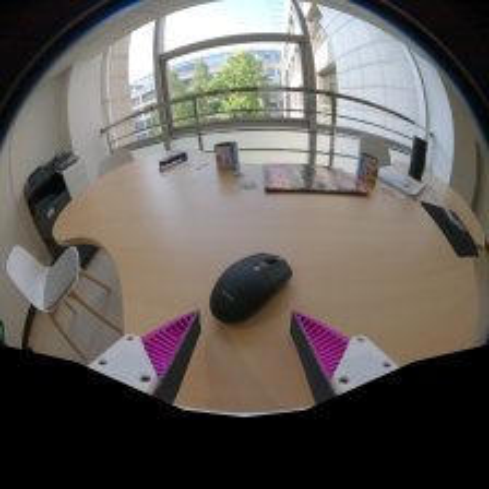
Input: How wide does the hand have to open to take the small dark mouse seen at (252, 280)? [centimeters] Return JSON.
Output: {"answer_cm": 5.4}
